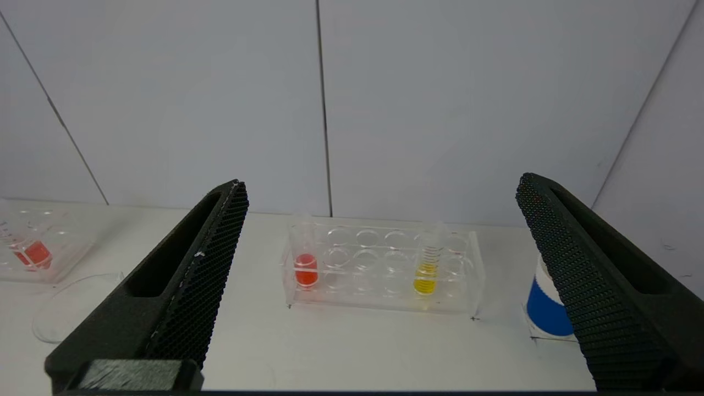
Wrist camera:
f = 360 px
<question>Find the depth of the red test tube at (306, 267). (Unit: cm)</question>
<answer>43.1 centimeters</answer>
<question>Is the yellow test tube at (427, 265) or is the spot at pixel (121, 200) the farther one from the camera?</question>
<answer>the spot at pixel (121, 200)</answer>
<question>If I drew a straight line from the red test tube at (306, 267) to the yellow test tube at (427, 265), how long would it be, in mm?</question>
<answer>143 millimeters</answer>
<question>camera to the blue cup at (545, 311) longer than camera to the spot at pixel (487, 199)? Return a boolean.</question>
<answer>false</answer>
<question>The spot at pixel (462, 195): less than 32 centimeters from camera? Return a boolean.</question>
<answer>false</answer>
